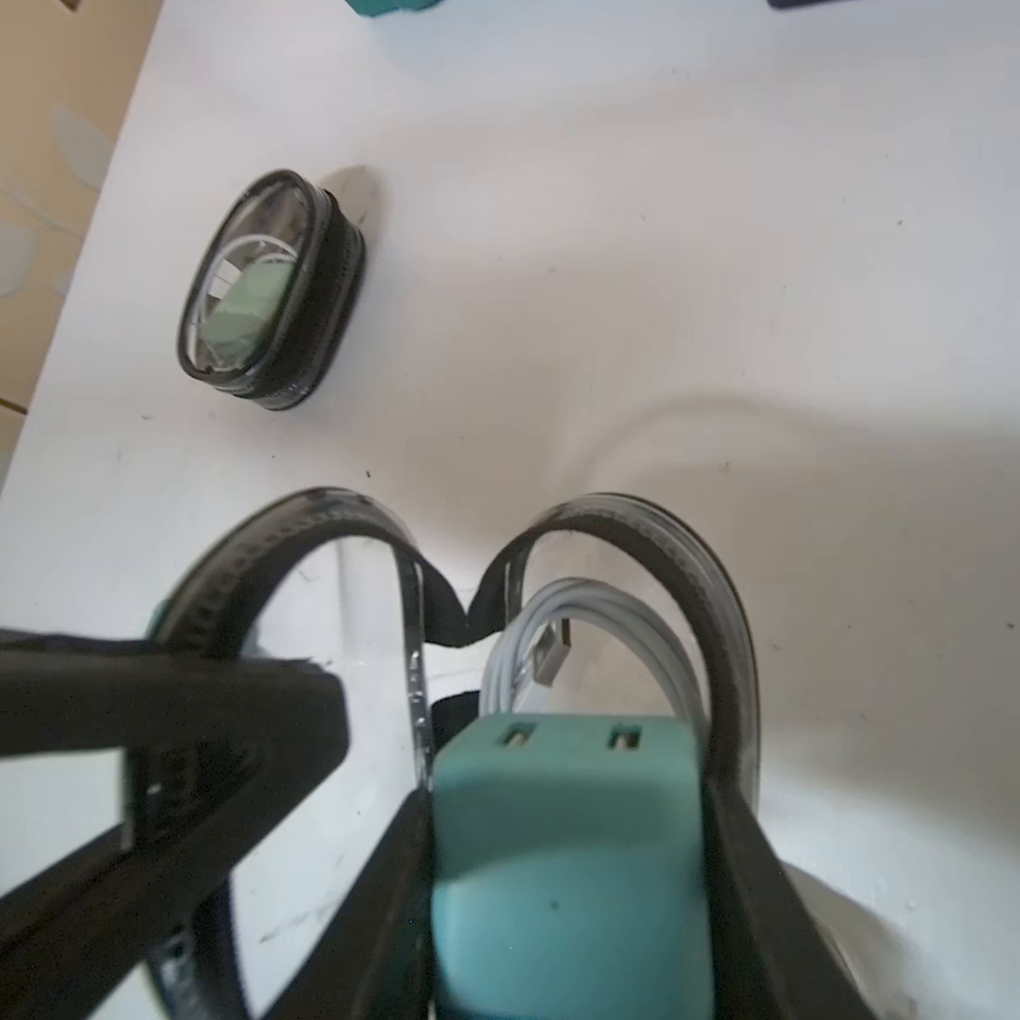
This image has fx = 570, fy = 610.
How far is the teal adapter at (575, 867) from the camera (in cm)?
7.7
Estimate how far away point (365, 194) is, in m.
0.302
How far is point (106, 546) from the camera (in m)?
0.340
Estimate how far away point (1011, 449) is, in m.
0.150
